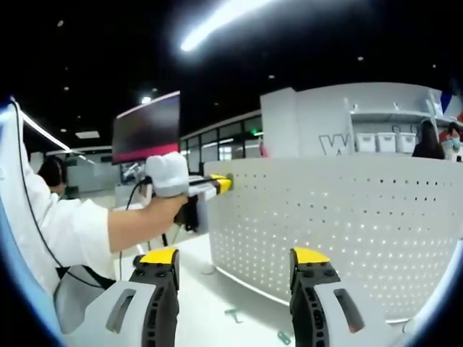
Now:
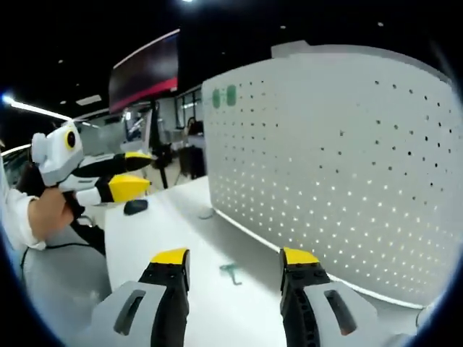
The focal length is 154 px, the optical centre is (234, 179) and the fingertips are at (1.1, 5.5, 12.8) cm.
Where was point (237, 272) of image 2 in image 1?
[239, 314]
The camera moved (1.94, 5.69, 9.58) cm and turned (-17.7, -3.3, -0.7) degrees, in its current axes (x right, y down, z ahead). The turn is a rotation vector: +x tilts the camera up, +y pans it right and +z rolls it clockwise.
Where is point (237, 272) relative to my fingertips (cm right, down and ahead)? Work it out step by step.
In image 1: (239, 314)
Lens distortion: too large to triangulate
Depth ≈ 25.7 cm
Right of the camera ≈ 0.6 cm
Down from the camera ≈ 18.1 cm
From the fingertips = (right, down, depth) − fingertips = (0.6, 18.1, 25.7) − (1.1, 5.5, 12.8) = (-0.5, 12.6, 12.9) cm
Would the fingertips close on that exact spot? no
